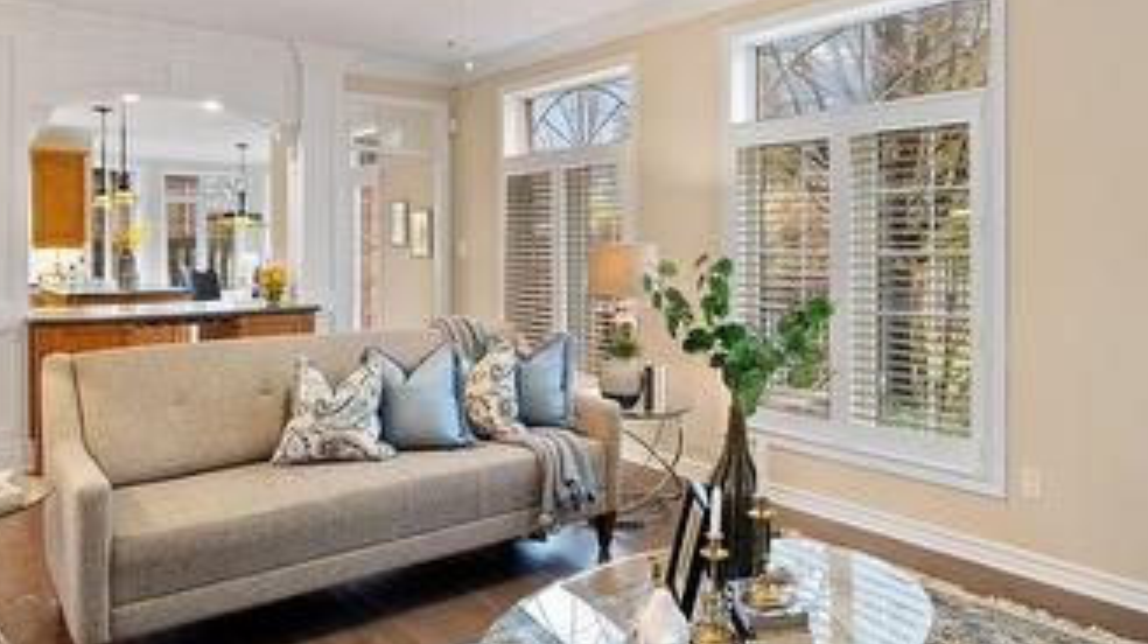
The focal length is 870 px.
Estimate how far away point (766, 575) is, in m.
2.229
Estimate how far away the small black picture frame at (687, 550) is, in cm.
219.7
